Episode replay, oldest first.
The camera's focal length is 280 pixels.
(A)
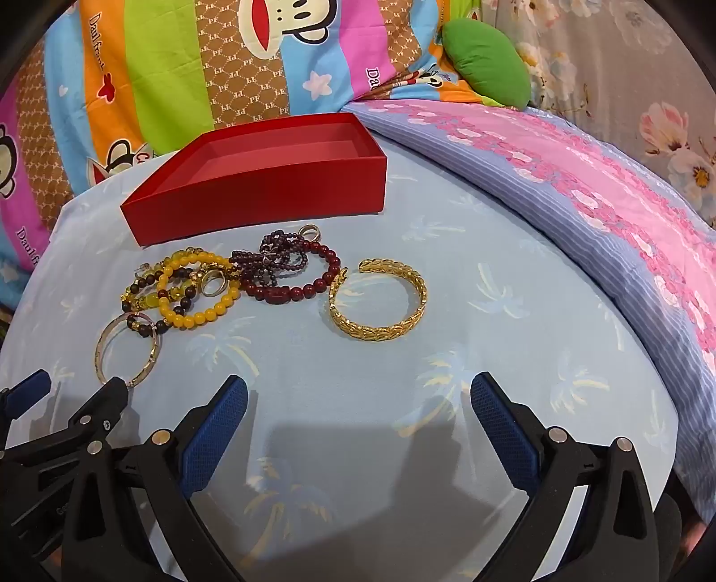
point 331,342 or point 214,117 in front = point 331,342
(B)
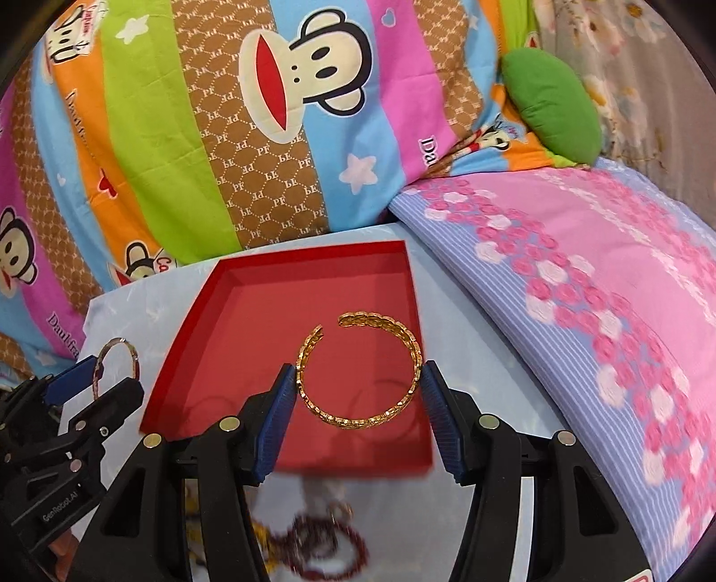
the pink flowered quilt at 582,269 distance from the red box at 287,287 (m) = 0.370
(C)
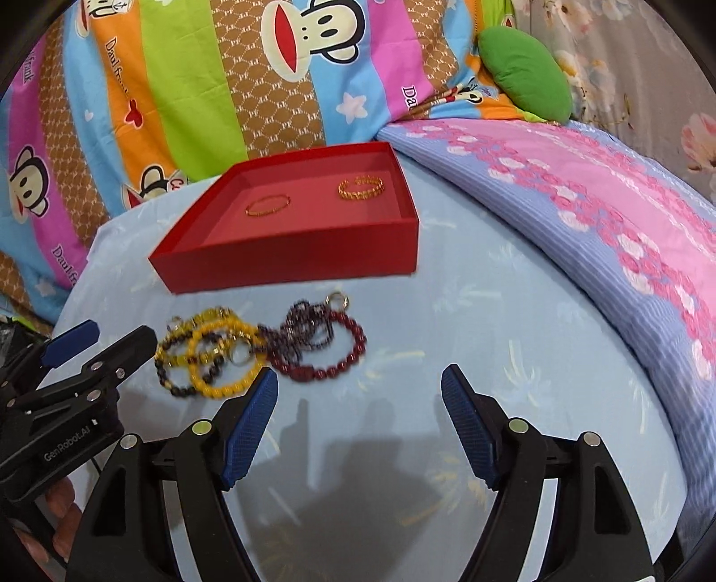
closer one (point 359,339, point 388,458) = point 388,458
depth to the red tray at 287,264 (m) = 0.211
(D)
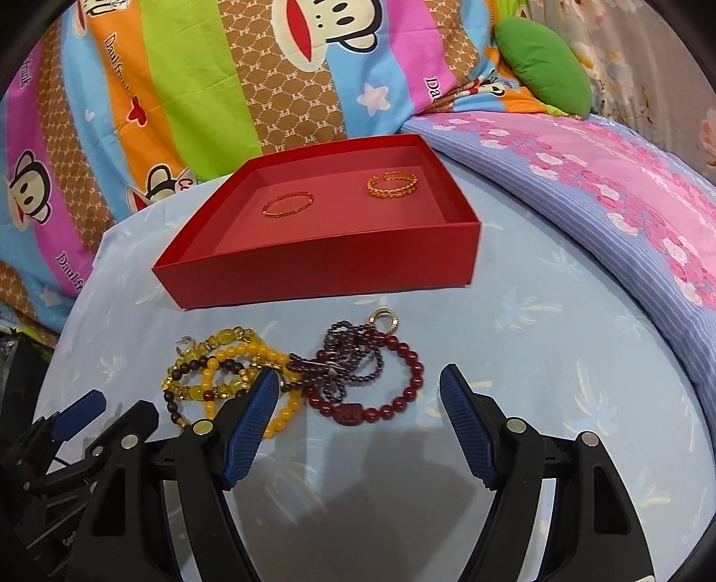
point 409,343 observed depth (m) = 0.160
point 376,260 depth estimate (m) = 0.167
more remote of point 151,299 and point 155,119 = point 155,119
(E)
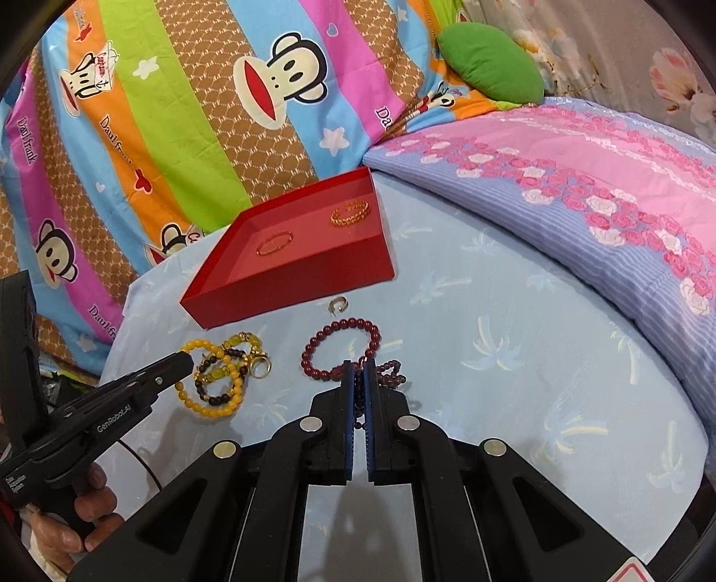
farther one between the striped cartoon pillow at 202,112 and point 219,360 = striped cartoon pillow at 202,112
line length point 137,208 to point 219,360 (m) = 0.478
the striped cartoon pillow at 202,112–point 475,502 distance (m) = 0.638
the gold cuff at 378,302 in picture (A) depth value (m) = 0.163
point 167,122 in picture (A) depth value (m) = 0.326
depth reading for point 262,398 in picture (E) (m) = 0.208
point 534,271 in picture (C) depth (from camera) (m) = 0.210
